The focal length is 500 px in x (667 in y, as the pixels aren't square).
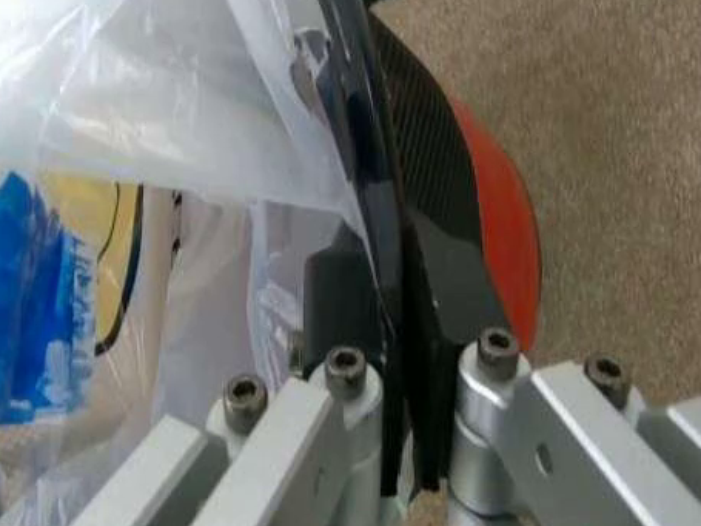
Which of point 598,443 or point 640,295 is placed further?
point 640,295

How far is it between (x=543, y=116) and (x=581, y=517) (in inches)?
15.01

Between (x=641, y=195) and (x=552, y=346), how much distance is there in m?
0.103

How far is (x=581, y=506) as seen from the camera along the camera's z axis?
73 millimetres

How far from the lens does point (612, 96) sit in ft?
1.271

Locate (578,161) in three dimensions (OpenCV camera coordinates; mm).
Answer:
(176, -60, 394)

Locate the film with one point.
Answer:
(194, 88)

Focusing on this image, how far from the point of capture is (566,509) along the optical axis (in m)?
0.077

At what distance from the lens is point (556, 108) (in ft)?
1.340

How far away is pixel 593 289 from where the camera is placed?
1.225 feet

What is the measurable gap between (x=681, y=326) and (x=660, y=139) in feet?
0.332

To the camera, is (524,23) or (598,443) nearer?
(598,443)

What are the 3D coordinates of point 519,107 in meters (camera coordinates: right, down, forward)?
(0.143, -0.099, 0.426)

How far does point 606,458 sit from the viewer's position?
69 millimetres

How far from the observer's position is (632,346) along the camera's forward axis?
353 mm

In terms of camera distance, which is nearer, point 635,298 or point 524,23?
point 635,298

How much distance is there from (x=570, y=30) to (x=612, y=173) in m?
0.100

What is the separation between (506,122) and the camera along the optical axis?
1.414 feet
